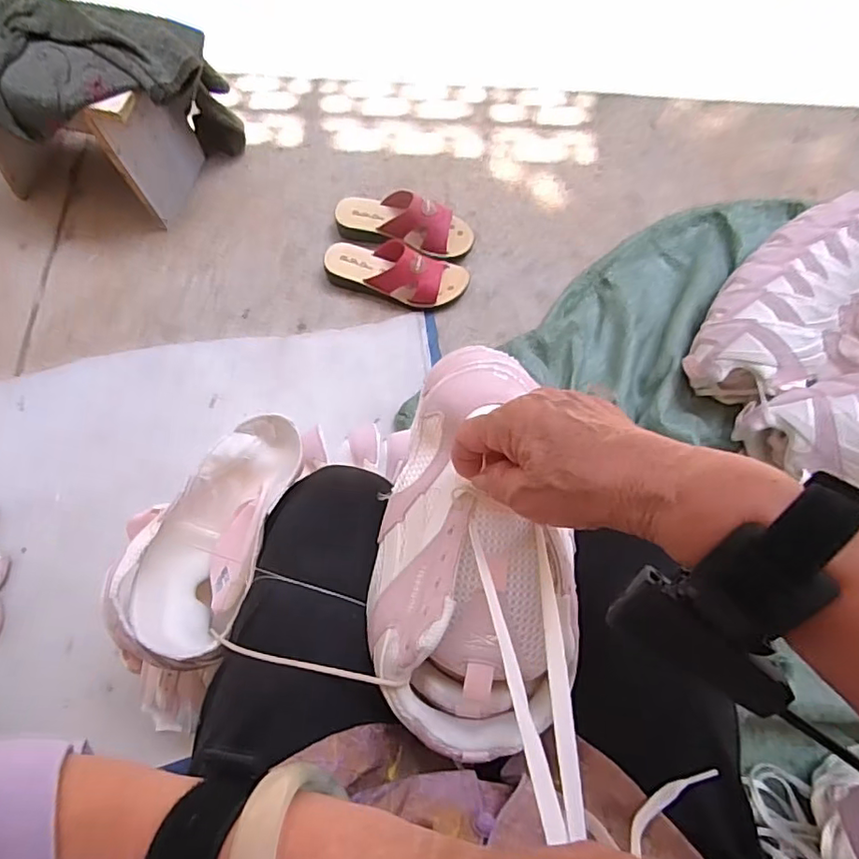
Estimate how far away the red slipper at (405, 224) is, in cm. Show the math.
Edge pixels: (334, 209), (475, 237)
Actual size across the view ~ 23.7 cm
Size in the image = sqrt((475 - 334)**2 + (237 - 209)**2) = 144 px
Focal length ~ 560 px
Depth = focal length * actual size / size in the image = 560 * 23.7 / 144 = 92.2 cm
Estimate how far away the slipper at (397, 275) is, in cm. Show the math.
Edge pixels: (327, 248), (463, 294)
Actual size across the view ~ 23.0 cm
Size in the image = sqrt((463 - 327)**2 + (294 - 248)**2) = 144 px
Depth = focal length * actual size / size in the image = 560 * 23.0 / 144 = 89.4 cm
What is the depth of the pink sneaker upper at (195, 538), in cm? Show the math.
Edge pixels: (268, 414), (156, 665)
Actual size across the view ~ 24.6 cm
Size in the image = sqrt((268 - 156)**2 + (665 - 414)**2) = 275 px
Depth = focal length * actual size / size in the image = 560 * 24.6 / 275 = 50.1 cm
